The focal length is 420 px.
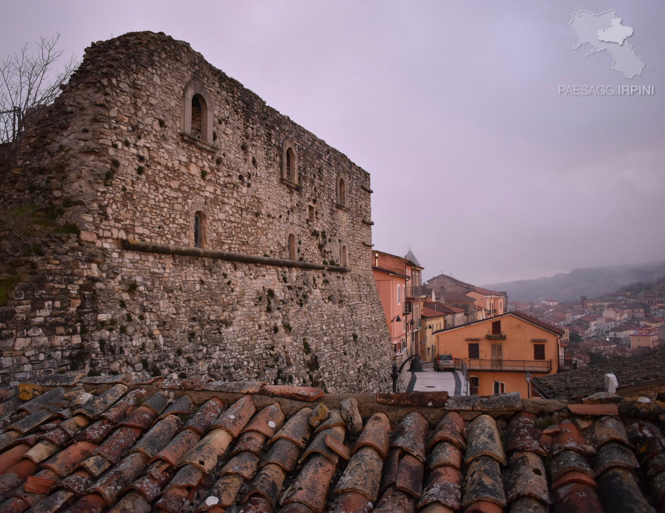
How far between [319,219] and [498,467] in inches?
545

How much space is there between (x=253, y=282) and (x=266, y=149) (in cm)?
415

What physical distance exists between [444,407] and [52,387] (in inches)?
168

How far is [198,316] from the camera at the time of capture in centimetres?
948

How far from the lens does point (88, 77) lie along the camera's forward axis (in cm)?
802

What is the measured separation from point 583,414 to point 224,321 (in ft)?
28.0

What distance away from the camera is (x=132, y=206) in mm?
8367

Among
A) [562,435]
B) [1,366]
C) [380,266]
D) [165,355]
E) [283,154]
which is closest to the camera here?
[562,435]

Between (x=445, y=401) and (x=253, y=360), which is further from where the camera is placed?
(x=253, y=360)

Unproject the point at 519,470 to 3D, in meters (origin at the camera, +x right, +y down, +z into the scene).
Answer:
(1.13, 1.30, 2.56)

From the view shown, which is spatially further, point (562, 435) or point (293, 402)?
point (293, 402)

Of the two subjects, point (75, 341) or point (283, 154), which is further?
point (283, 154)

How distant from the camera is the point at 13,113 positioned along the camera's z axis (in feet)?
28.8

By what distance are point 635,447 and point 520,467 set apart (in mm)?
750

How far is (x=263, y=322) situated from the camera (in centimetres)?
1178

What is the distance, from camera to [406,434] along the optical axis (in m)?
3.08

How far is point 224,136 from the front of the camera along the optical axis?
11.1 meters

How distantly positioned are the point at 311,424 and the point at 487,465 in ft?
4.67

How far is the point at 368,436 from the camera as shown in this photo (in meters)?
3.09

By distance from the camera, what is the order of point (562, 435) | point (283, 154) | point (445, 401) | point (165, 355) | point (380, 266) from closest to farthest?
1. point (562, 435)
2. point (445, 401)
3. point (165, 355)
4. point (283, 154)
5. point (380, 266)

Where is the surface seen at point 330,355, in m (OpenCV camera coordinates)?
(-0.07, 3.52, 15.03)

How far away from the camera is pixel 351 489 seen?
8.39 ft

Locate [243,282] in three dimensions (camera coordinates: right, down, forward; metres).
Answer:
(-2.39, 0.70, 11.36)
